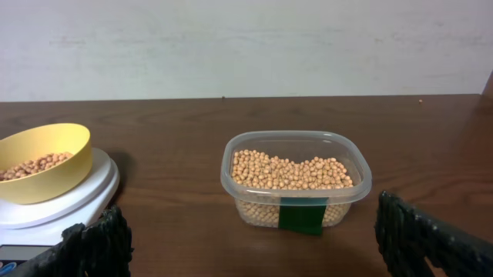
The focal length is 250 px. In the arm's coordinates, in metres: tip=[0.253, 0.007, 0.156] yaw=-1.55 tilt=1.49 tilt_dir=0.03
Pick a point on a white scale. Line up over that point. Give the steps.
White scale: pixel (33, 223)
Going straight down, the gripper lands: below the image
Error right in the image ≈ -0.233 m
Error up in the image ≈ 0.121 m
Image right, in the arm's axes = (cos(yaw), sin(yaw)) = (cos(-1.55), sin(-1.55)) = (0.021, -1.000)
Image up, in the arm's axes = (-sin(yaw), cos(yaw)) = (1.000, 0.021)
Move = error right × image right + error up × image up = -0.233 × (0.021, -1.000) + 0.121 × (1.000, 0.021) = (0.116, 0.236) m
New position = tip + move = (0.253, 0.007) + (0.116, 0.236) = (0.369, 0.243) m
Length of the move = √(0.116² + 0.236²) = 0.263 m
Lined up already (within 0.02 m)? 0.263 ≥ 0.02, so no
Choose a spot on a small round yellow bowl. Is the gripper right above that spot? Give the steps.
Small round yellow bowl: pixel (60, 138)
Going straight down, the gripper lands: below the image
Error right in the image ≈ -0.255 m
Error up in the image ≈ 0.227 m
Image right, in the arm's axes = (cos(yaw), sin(yaw)) = (cos(-1.55), sin(-1.55)) = (0.021, -1.000)
Image up, in the arm's axes = (-sin(yaw), cos(yaw)) = (1.000, 0.021)
Move = error right × image right + error up × image up = -0.255 × (0.021, -1.000) + 0.227 × (1.000, 0.021) = (0.222, 0.260) m
New position = tip + move = (0.253, 0.007) + (0.222, 0.260) = (0.475, 0.267) m
Length of the move = √(0.222² + 0.260²) = 0.342 m
Lined up (within 0.02 m)? 0.342 ≥ 0.02, so no
